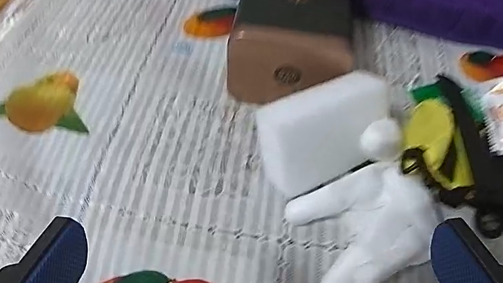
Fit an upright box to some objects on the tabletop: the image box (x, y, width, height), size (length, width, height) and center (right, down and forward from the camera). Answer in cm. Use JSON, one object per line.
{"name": "white foam block", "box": [256, 71, 133, 127], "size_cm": [8.1, 4.4, 5.2], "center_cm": [4.4, 0.1, 24.5]}

